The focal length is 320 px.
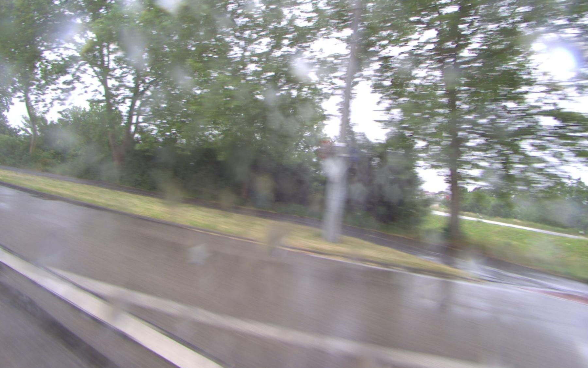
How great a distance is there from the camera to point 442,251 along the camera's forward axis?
40.8 feet

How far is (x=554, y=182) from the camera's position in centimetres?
1228

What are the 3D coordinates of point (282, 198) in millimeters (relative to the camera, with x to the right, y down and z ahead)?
(-791, 910, 21344)

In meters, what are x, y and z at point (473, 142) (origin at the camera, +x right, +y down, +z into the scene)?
(7.22, -1.59, 13.03)

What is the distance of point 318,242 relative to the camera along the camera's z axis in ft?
33.3

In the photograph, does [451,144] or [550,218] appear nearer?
[451,144]

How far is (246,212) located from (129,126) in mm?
10798

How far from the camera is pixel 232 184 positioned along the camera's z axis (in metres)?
19.2

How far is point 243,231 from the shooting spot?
1004cm

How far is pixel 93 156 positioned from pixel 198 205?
14.4 metres

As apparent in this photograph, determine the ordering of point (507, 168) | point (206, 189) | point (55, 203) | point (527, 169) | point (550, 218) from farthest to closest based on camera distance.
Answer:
point (550, 218), point (206, 189), point (507, 168), point (527, 169), point (55, 203)

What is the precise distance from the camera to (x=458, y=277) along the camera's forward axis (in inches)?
336

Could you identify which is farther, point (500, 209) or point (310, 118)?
point (500, 209)

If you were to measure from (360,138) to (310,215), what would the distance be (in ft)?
17.2

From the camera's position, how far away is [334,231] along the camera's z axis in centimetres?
1055

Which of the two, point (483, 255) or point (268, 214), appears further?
point (268, 214)

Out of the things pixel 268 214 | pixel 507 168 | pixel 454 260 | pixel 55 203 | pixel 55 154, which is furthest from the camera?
pixel 55 154

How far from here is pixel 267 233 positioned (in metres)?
10.3

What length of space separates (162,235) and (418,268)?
6.79 metres

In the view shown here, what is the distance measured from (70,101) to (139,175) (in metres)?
7.80

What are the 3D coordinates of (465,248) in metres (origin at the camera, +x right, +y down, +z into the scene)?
(6.93, 2.52, 13.02)

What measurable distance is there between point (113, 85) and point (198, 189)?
759 centimetres

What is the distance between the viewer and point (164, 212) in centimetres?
1198
